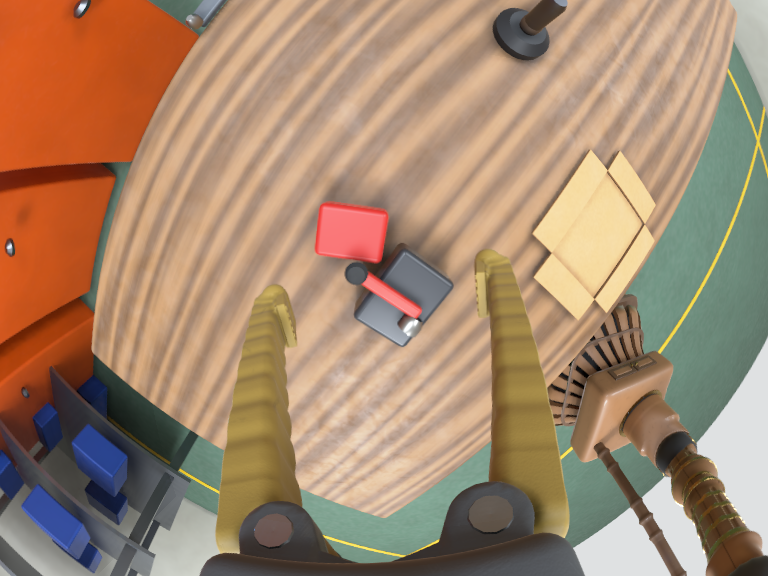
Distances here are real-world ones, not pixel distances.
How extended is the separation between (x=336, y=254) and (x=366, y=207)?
0.072 m

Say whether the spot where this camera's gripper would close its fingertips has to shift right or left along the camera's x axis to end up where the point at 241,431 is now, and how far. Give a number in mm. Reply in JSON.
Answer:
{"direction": "left", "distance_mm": 45}

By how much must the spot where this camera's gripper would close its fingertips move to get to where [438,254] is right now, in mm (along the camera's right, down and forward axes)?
(81, -51, 212)

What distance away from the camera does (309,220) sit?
0.425 metres

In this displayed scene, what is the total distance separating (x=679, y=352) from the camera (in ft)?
5.094

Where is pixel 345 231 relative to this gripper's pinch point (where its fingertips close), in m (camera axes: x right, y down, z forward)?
(-0.047, -0.073, 0.149)

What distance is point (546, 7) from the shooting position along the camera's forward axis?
225 mm

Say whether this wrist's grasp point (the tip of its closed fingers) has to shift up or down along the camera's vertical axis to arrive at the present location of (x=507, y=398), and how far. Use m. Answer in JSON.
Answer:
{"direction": "down", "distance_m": 0.031}

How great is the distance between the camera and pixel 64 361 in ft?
3.604

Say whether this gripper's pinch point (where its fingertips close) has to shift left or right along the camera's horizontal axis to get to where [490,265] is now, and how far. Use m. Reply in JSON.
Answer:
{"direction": "right", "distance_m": 0.074}

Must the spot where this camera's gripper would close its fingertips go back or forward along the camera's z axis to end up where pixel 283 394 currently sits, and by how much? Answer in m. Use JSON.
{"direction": "back", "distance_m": 0.103}

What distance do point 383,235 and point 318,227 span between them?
0.084 m

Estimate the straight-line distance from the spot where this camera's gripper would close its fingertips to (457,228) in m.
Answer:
0.244

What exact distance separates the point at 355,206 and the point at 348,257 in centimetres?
6.6

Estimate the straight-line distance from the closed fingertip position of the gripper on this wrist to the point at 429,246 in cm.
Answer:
22.7

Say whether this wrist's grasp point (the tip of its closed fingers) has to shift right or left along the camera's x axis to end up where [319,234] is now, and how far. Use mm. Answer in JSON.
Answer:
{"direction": "left", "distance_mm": 81}

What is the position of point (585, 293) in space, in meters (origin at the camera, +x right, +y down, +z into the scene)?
(0.353, 0.010, 0.461)

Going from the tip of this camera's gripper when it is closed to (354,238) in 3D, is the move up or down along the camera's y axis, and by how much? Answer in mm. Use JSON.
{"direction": "up", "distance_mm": 65}

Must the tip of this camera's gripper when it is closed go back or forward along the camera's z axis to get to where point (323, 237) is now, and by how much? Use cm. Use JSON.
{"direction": "forward", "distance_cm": 15.1}

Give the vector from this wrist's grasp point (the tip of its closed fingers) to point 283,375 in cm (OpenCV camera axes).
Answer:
(-5.1, 4.3, -8.4)
